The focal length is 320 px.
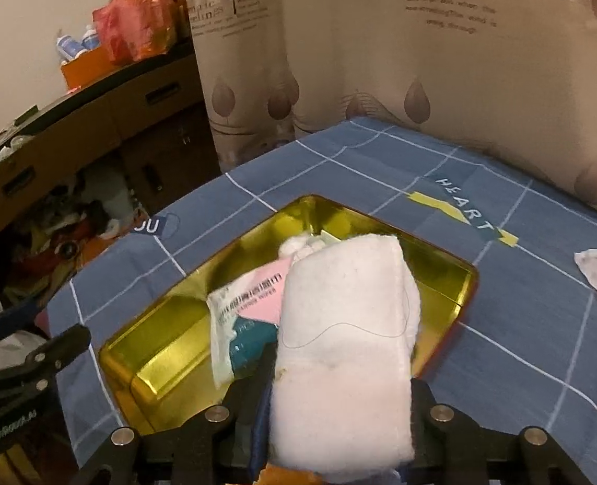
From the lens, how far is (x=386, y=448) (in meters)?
0.068

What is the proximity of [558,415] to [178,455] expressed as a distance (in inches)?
9.23

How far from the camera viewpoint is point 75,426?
0.188m

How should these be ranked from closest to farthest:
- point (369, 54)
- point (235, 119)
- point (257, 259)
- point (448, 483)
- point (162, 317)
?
point (448, 483) < point (162, 317) < point (257, 259) < point (369, 54) < point (235, 119)

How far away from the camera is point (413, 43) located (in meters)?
0.383

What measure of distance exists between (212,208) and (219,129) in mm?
362

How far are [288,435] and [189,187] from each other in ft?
2.967

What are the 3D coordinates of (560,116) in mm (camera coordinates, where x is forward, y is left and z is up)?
(267, -305, 161)

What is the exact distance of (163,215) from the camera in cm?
37.7

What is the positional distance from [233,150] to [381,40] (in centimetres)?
41.3

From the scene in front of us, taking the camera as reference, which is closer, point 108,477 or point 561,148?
point 108,477

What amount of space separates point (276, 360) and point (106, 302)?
0.905 feet

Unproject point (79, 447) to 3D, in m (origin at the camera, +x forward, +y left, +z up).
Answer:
(0.174, 0.183, -0.156)

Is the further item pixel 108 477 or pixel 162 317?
pixel 162 317

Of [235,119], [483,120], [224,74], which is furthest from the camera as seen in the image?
[235,119]

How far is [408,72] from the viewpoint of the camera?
1.393 feet

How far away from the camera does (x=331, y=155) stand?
1.463 ft

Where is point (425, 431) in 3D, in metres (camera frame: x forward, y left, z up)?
(0.069, -0.033, -0.049)

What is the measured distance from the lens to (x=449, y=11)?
0.976 ft

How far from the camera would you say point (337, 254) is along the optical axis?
11.4cm

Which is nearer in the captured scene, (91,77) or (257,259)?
(257,259)

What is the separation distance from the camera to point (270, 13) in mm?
544

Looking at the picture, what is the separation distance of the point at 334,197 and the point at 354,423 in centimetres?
31.4
